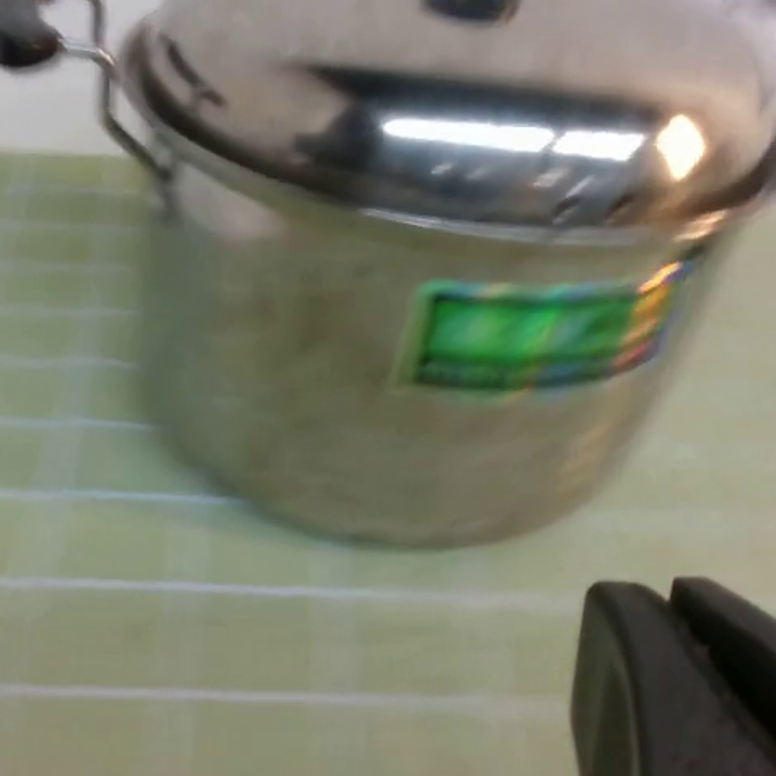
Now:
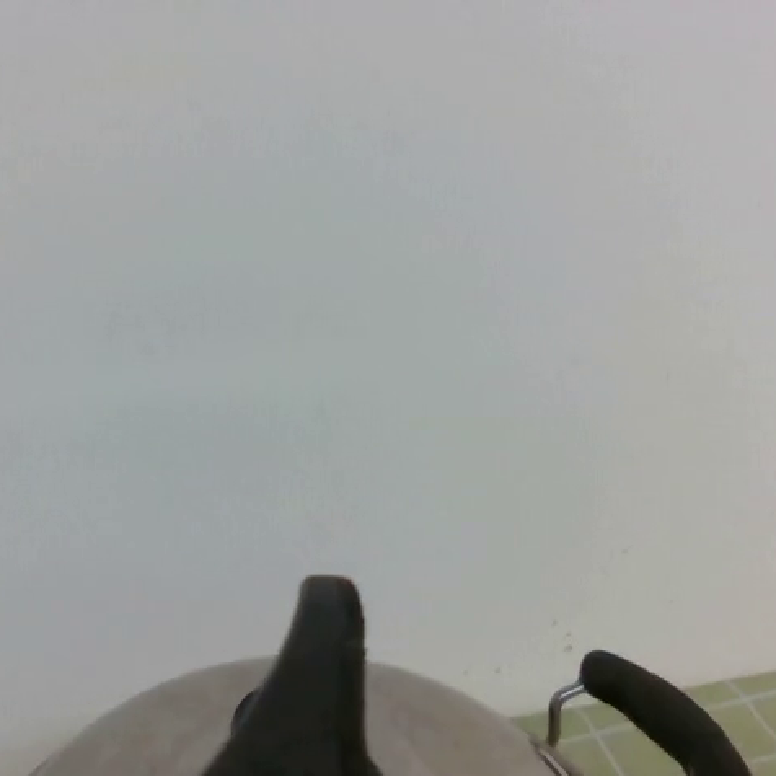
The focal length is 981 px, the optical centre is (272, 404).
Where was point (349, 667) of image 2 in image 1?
on the gripper
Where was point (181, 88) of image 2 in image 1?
out of view
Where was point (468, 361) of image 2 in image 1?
out of view
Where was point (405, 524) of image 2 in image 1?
out of view
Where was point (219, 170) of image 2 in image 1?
out of view
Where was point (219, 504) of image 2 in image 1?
out of view
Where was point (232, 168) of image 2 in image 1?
out of view
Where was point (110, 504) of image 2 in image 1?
out of view
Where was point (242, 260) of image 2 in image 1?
out of view
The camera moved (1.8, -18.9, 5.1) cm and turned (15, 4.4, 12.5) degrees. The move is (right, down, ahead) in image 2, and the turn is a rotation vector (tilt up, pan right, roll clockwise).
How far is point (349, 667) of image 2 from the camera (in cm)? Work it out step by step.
Same point in image 1: it moves with the camera, so can't triangulate
Depth ≈ 8.8 cm
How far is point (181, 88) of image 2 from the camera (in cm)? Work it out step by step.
Same point in image 1: out of view, so can't triangulate
Depth ≈ 36.1 cm
